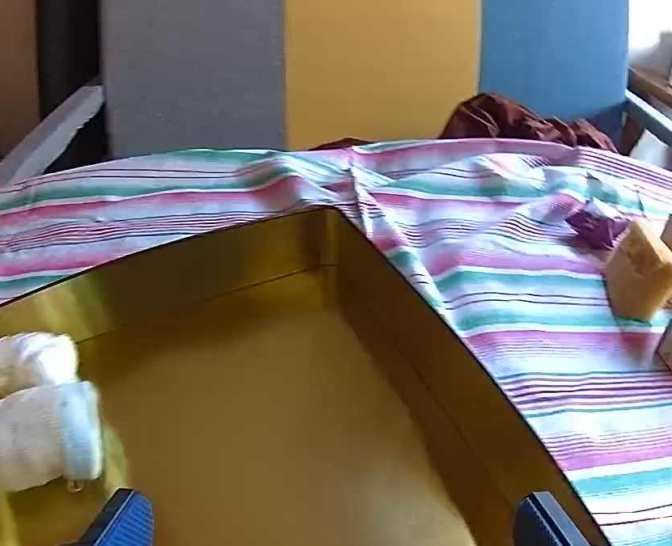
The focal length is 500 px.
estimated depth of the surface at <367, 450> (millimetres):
246
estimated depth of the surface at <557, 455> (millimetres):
237
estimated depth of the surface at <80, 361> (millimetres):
291
